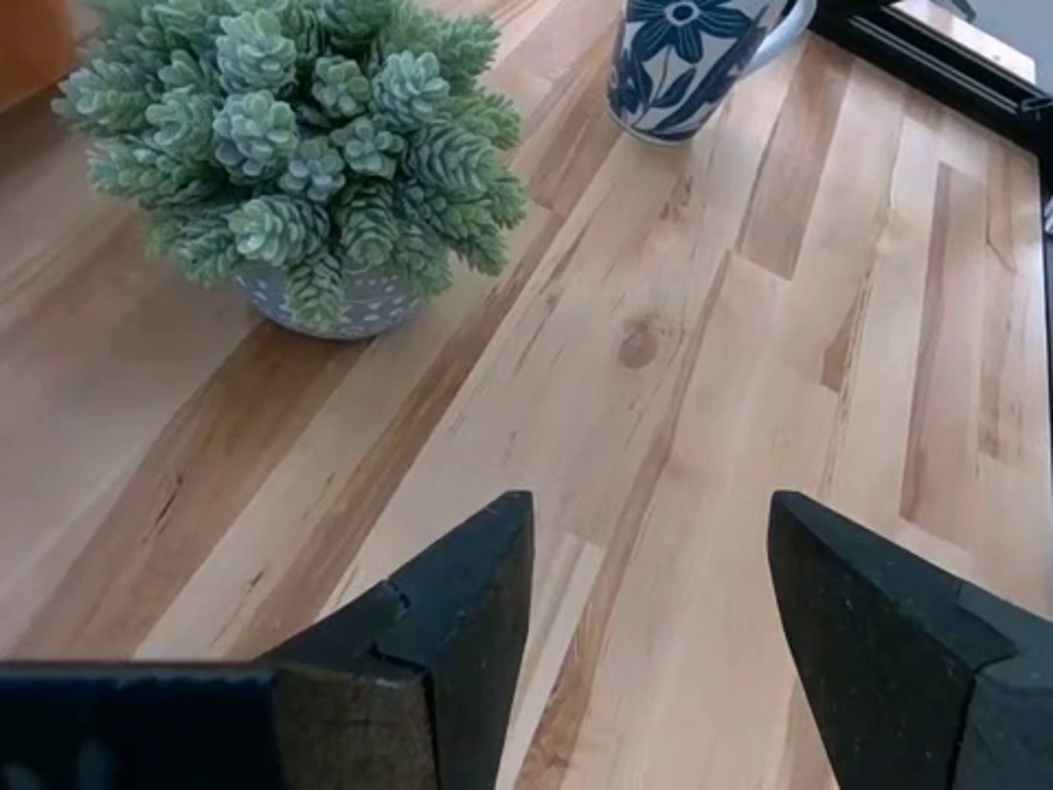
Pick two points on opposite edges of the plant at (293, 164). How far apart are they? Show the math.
Real span ≈ 12.3 cm
Endpoints: (91, 164), (503, 164)
Span in pixels = 503 - 91 = 412 px
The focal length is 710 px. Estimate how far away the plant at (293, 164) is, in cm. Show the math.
Distance = focal length × real span / span in pixels = 710 × 12.3 / 412 = 21.2 cm
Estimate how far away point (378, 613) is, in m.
0.067
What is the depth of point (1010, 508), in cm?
38.5
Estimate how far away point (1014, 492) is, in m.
0.392
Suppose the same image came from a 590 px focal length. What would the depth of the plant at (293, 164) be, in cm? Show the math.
Distance = focal length × real span / span in pixels = 590 × 12.3 / 412 = 17.6 cm
